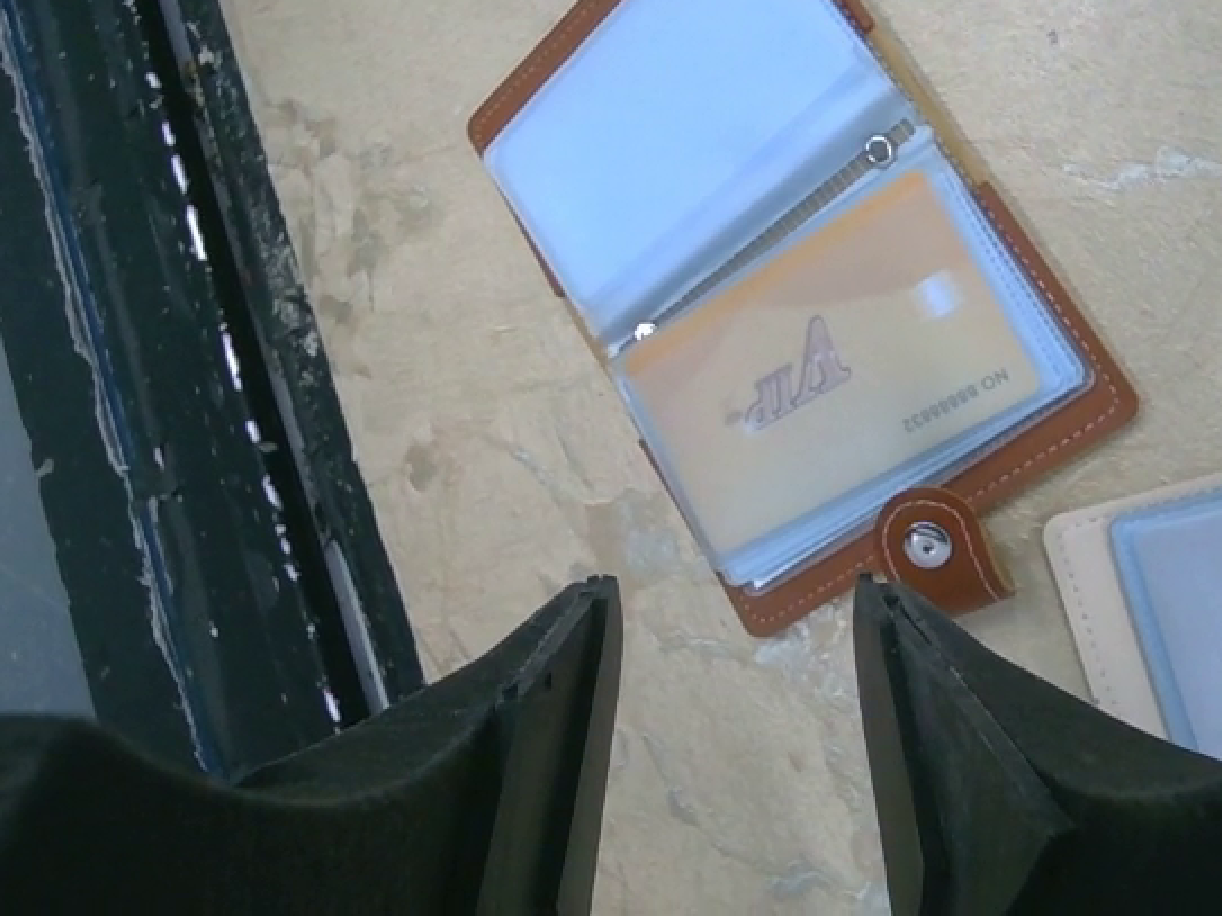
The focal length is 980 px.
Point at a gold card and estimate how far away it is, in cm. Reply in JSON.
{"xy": [849, 354], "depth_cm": 21.8}
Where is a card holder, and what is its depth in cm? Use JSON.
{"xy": [710, 138], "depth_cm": 22.7}
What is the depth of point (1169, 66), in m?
0.194
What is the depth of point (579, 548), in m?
0.261
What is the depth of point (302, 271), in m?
0.304
